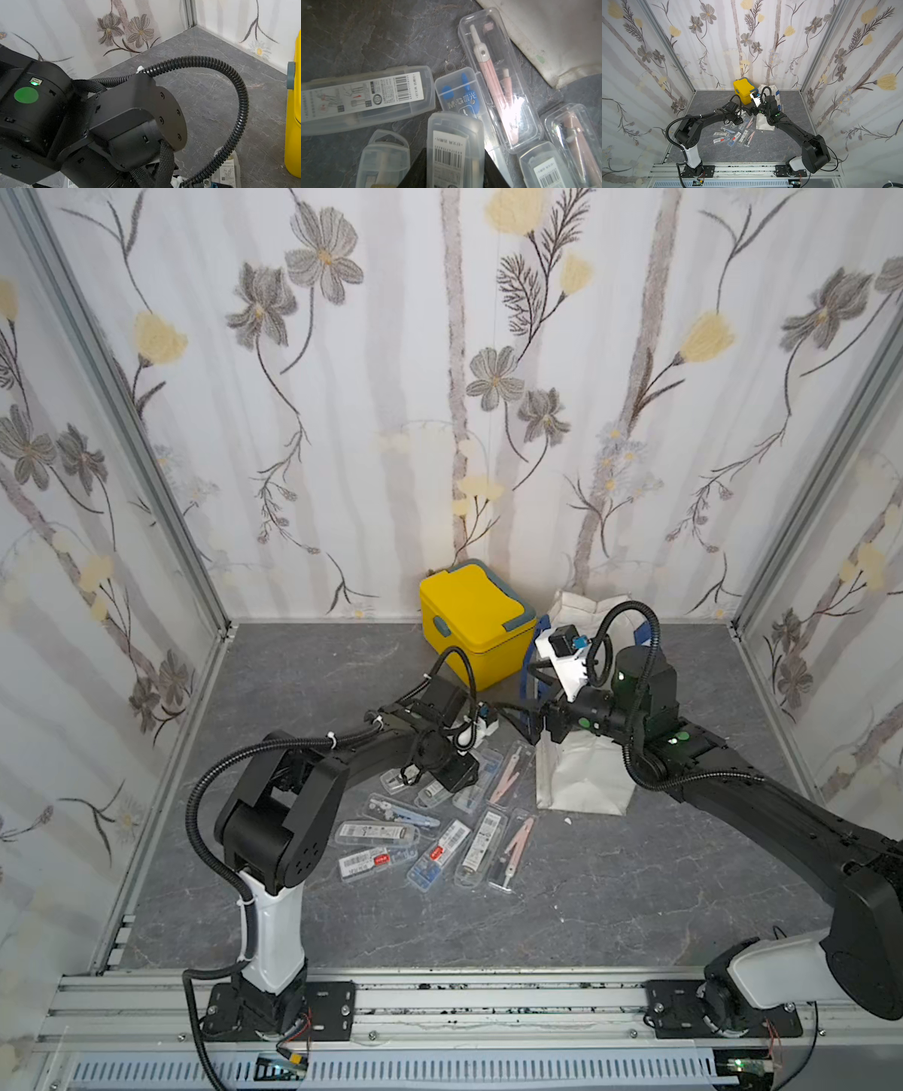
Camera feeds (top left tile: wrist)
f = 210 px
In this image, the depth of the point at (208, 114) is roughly 19.1 inches.
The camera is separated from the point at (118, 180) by 8.6 inches.
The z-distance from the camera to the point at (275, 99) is 18.0 inches.
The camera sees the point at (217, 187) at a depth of 8.1 inches.
